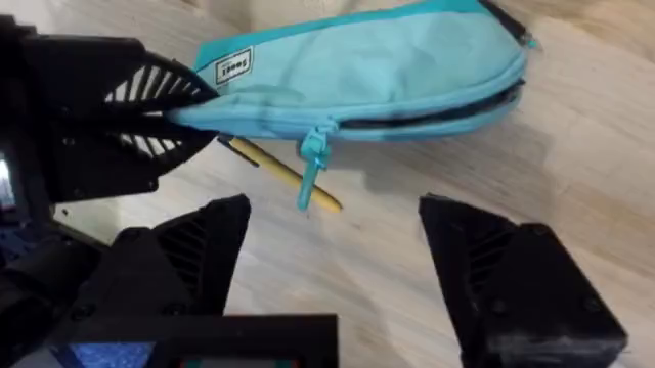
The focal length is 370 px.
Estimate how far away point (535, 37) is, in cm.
25.0
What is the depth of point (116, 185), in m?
0.21
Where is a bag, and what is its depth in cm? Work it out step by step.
Location: (405, 72)
Endpoints: (190, 126), (526, 64)
Size in pixels = sqrt((526 - 190)**2 + (126 - 64)**2) = 342 px
Actual size ~ 19.3 cm
Distance = focal length * actual size / size in pixels = 370 * 19.3 / 342 = 20.9 cm
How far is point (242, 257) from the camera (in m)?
0.39
